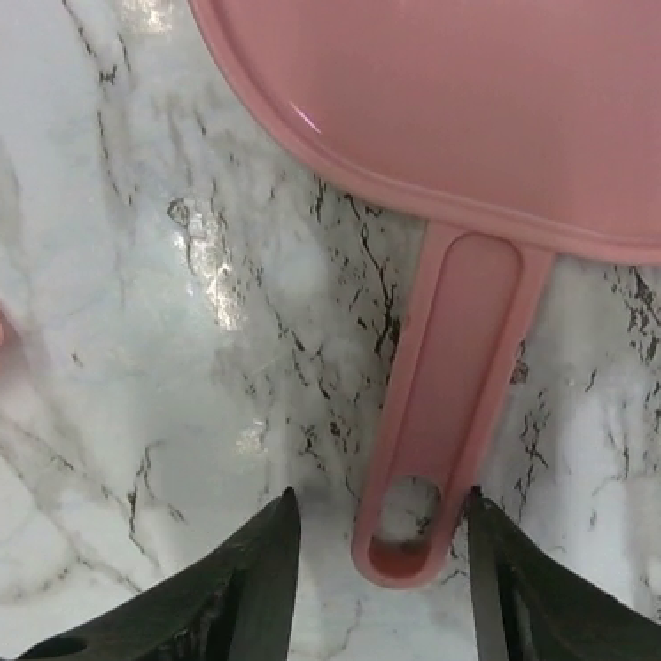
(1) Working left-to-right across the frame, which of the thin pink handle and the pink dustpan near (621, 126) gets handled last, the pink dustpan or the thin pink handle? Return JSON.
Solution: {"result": "the pink dustpan"}
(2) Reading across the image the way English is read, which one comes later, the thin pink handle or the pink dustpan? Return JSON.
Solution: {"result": "the pink dustpan"}
